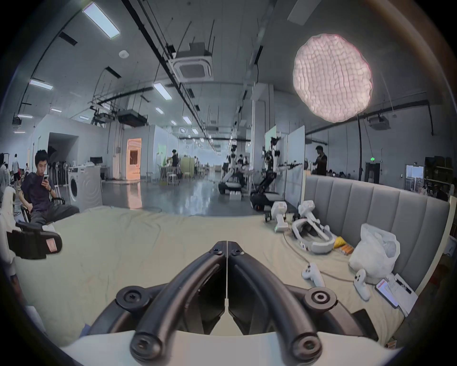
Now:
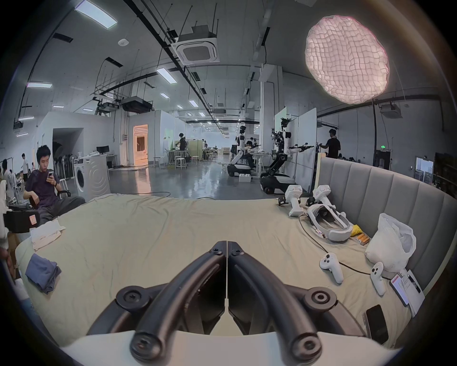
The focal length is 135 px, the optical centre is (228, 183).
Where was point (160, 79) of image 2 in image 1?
[156, 94]
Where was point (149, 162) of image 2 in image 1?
[142, 177]
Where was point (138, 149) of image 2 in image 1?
[131, 163]
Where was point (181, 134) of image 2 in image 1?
[173, 151]
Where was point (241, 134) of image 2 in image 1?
[232, 152]
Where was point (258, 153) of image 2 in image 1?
[249, 171]
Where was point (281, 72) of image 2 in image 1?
[272, 91]
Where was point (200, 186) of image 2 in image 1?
[191, 203]
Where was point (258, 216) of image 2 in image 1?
[245, 232]
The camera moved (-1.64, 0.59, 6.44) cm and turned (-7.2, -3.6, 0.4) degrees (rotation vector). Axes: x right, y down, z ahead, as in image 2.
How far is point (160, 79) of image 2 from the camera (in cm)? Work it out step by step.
Same point in image 1: (156, 94)
Lens distortion: too large to triangulate
Depth by eye ≈ 469.7 cm
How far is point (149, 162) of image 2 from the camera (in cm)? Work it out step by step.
Same point in image 1: (142, 177)
Lens distortion: too large to triangulate
Depth by eye ≈ 631.5 cm
